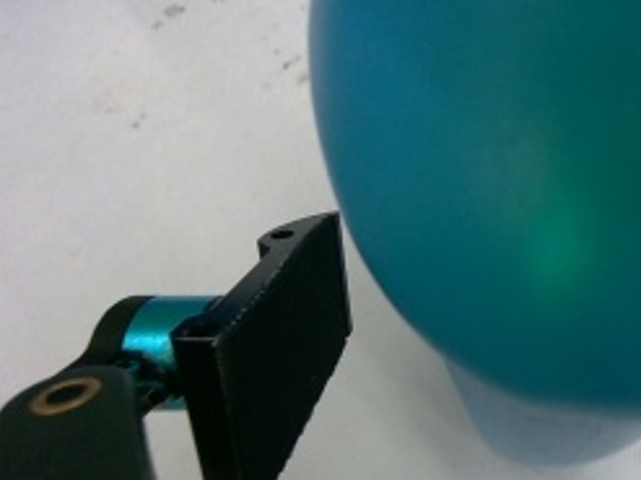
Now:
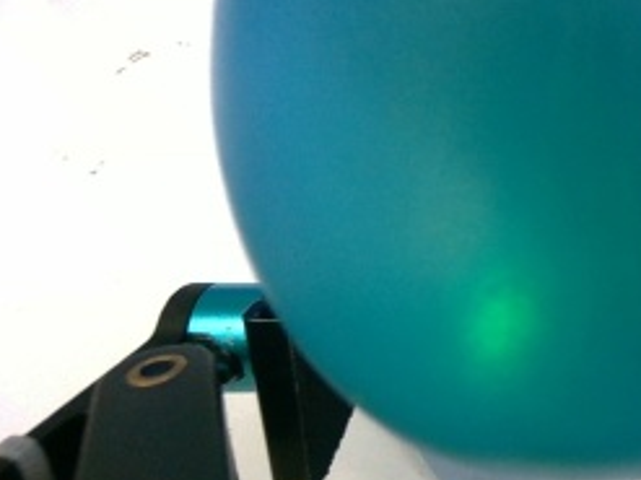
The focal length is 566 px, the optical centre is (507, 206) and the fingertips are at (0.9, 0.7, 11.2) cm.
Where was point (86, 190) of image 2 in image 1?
[116, 146]
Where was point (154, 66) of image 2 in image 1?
[189, 22]
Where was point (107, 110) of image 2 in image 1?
[145, 64]
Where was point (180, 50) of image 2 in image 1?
[214, 6]
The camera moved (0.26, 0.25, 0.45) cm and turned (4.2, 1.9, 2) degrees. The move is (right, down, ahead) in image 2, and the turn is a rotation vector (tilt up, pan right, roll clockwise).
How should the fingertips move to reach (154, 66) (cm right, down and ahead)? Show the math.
Same point in image 1: (189, 22)
Lens distortion: small, but the point shifts too little to triangulate reliably
Depth ≈ 24.7 cm
Right of the camera ≈ -15.6 cm
Down from the camera ≈ -6.2 cm
Offset = (right, down, depth) - fingertips = (-15.6, -6.2, 24.7) - (0.9, 0.7, 11.2) = (-16.5, -6.9, 13.5) cm
Would closing now pinch that exact spot? no
